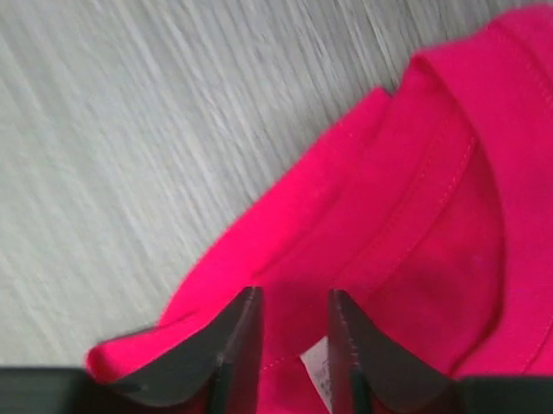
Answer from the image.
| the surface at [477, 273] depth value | 5 in |
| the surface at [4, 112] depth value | 6 in |
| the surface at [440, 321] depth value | 6 in |
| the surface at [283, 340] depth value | 6 in |
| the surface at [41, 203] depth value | 7 in |
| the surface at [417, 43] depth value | 6 in |
